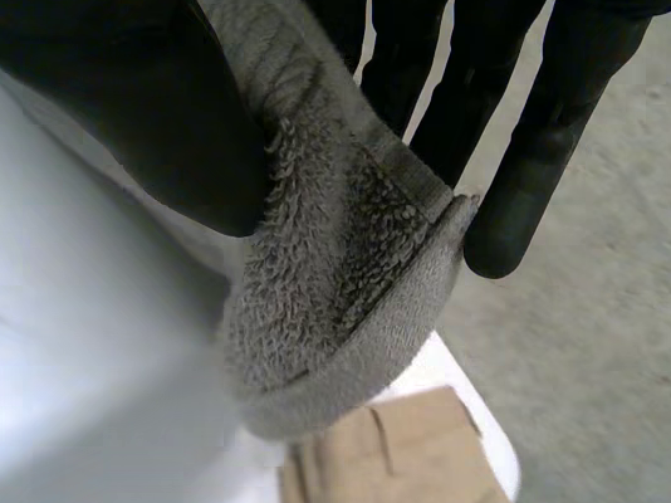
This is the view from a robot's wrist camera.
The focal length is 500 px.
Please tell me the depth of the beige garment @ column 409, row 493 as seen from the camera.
13.9 inches
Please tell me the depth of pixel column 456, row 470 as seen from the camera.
15.8 inches
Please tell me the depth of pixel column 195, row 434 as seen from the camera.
13.2 inches
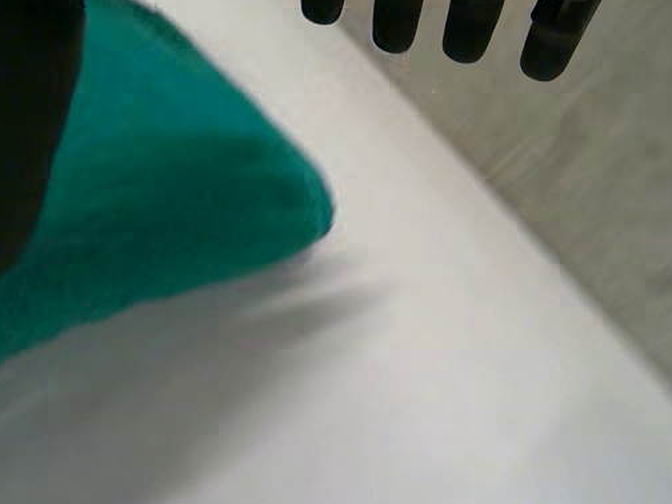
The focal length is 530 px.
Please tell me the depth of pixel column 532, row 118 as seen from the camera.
24.3 inches
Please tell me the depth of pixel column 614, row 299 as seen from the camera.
23.2 inches
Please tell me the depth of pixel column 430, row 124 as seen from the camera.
24.2 inches
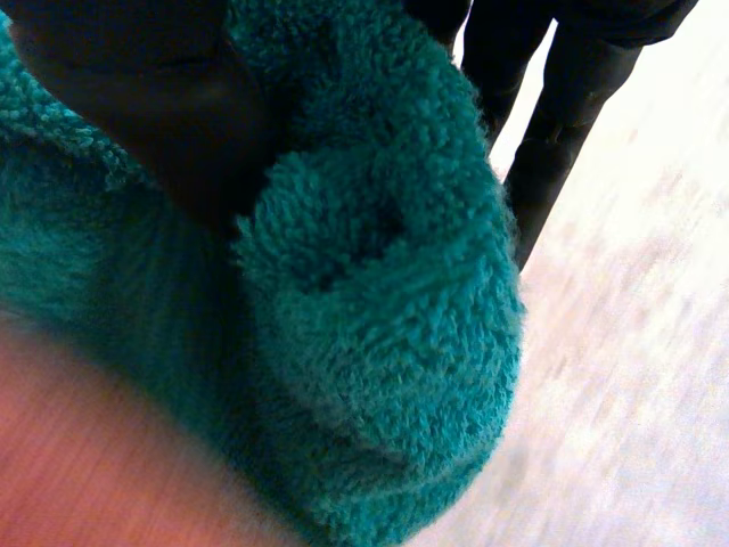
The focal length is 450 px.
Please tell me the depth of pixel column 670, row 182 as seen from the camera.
21.3 inches
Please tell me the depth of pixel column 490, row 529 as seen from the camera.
17.4 inches
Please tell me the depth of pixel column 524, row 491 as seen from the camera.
17.8 inches
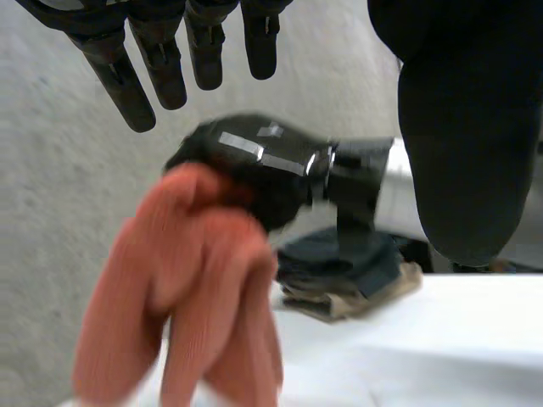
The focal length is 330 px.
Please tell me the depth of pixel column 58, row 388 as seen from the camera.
22.7 inches
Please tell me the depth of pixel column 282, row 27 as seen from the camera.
51.7 inches
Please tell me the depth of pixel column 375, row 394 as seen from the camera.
16.2 inches
